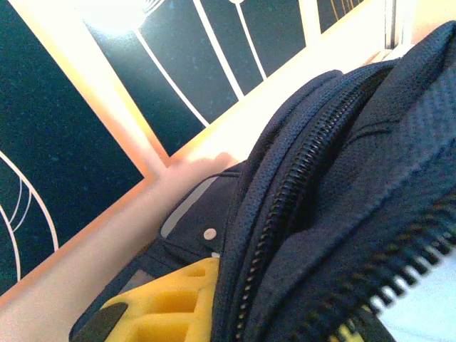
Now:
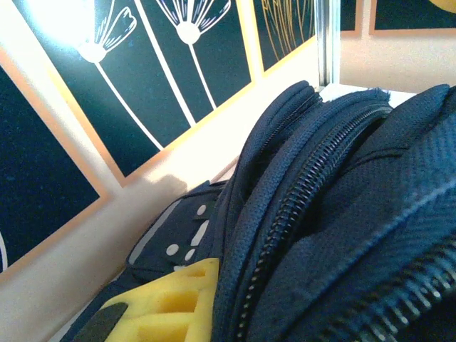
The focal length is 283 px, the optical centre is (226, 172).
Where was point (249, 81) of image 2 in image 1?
[304, 46]
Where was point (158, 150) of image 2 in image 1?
[204, 127]
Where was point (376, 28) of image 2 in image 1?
out of view
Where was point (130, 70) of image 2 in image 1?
[171, 37]
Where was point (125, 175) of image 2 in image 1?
[170, 154]
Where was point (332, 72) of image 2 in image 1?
[402, 30]
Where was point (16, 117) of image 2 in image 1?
[56, 94]
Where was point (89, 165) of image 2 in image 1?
[132, 144]
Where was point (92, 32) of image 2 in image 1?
out of view
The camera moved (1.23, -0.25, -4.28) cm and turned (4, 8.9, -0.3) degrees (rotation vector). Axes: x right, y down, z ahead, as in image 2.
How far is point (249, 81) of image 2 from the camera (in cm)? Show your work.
In image 1: (304, 46)
Lens distortion: small
Without the rotation = (304, 46) rotated by (-4, -8.9, 0.3) degrees = (257, 73)
Disparity in x = 257 - 249 = 8 px, too small to triangulate
Depth ~ 54.9 cm
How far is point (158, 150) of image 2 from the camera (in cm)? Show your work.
In image 1: (204, 127)
Lens distortion: small
Without the rotation = (204, 127) rotated by (-4, -8.9, 0.3) degrees = (159, 146)
Disparity in y = 146 - 150 = -4 px, too small to triangulate
Depth ~ 44.0 cm
